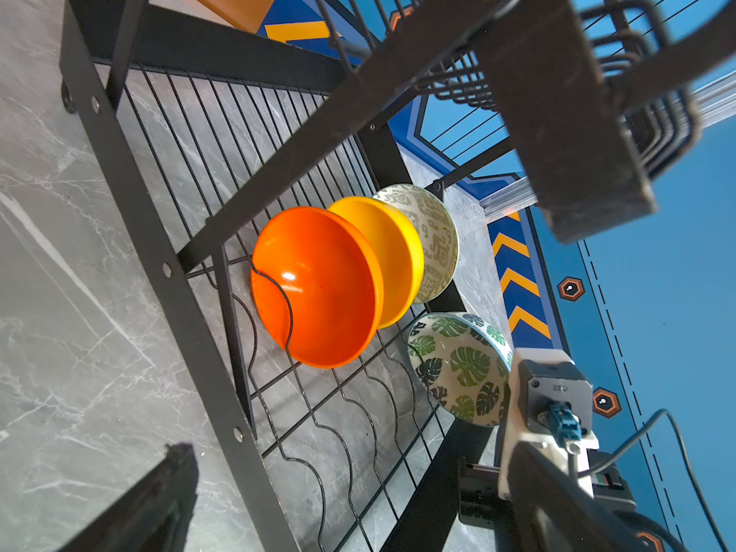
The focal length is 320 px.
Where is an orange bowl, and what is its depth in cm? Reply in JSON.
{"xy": [311, 252], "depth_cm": 25.0}
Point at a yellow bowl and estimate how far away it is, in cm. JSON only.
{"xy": [390, 234], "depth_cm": 25.3}
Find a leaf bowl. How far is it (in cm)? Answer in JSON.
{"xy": [458, 354], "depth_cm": 34.7}
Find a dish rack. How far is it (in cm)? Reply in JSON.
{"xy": [235, 126], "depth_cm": 30.4}
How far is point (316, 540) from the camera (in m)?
0.255
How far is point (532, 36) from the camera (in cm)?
6.1
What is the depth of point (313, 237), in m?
0.239
